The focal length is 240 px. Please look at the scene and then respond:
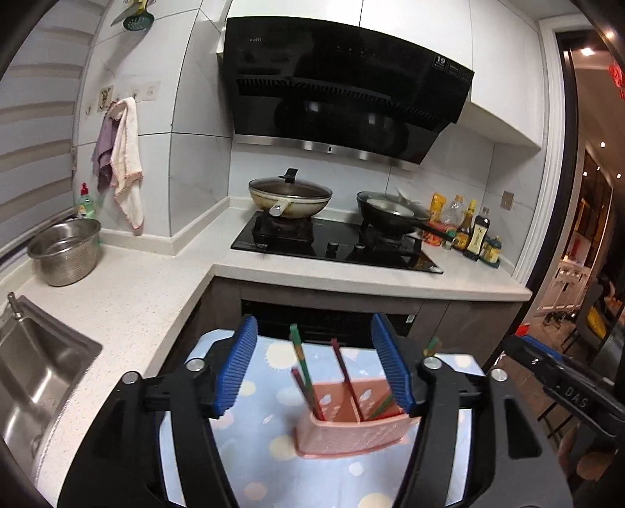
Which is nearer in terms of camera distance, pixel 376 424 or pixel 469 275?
pixel 376 424

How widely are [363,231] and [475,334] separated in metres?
0.689

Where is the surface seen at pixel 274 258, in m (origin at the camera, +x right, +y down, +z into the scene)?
(-0.118, 0.014, 0.722)

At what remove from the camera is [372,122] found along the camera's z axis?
0.877 meters

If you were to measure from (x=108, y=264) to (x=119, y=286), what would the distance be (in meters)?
0.140

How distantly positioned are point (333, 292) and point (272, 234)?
1.029 ft

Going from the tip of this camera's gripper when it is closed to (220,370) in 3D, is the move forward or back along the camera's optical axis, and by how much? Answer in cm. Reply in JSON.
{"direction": "back", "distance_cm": 5.6}

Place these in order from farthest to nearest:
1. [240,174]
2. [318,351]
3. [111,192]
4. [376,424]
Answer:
[240,174] > [111,192] > [318,351] > [376,424]

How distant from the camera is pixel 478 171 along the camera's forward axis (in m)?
1.099

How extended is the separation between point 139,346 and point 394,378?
1.418 ft

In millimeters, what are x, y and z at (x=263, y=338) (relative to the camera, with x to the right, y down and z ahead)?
(-101, 173, 464)

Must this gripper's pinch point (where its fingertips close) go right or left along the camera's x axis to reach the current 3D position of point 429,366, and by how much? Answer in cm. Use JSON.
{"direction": "right", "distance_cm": 4.2}

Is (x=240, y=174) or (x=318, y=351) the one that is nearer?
(x=318, y=351)

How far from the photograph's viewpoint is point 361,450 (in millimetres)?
273

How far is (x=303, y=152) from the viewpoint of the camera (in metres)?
1.069

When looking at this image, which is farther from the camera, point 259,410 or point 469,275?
point 469,275

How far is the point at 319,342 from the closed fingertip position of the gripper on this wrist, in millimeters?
714

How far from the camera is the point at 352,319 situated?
0.750m

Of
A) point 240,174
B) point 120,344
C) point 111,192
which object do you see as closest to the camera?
point 120,344

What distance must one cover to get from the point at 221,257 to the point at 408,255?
2.222ft

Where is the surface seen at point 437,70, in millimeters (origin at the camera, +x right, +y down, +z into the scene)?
(431, -634, 564)

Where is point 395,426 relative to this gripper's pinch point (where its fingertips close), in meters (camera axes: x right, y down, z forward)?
(0.106, 0.186, 0.105)

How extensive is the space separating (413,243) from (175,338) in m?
0.930

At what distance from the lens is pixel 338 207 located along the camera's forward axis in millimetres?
1183

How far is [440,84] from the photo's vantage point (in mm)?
606

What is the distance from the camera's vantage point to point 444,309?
75.4 cm

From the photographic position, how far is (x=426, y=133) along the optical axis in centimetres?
86.9
